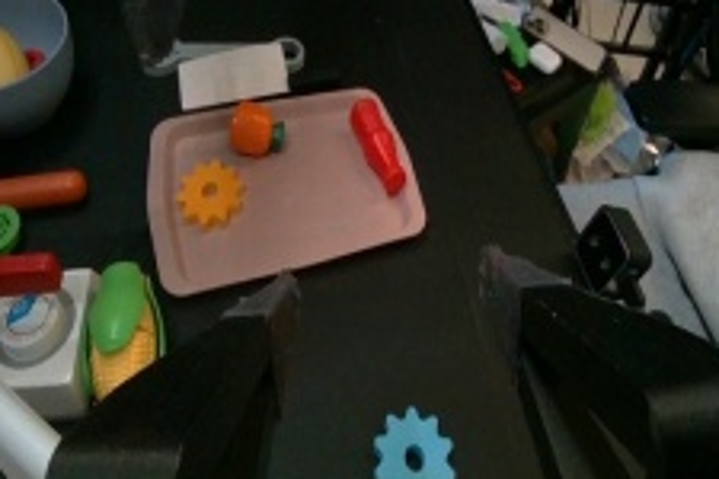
Input: How wide does the hand have to open to take the yellow gear at pixel (209, 193)? Give it in inches. A rough figure will do. Return JSON.
Output: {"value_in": 2}
Input: How much distance separates the camera from the pink tray at pixel (324, 225)? Give it in inches. A rough figure will do. Return JSON.
Output: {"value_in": 17}
Input: Between the blue gear at pixel (417, 458) and the orange ball at pixel (257, 126), how far is it? Give it in inches. A rough figure will do. Return JSON.
Output: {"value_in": 10}
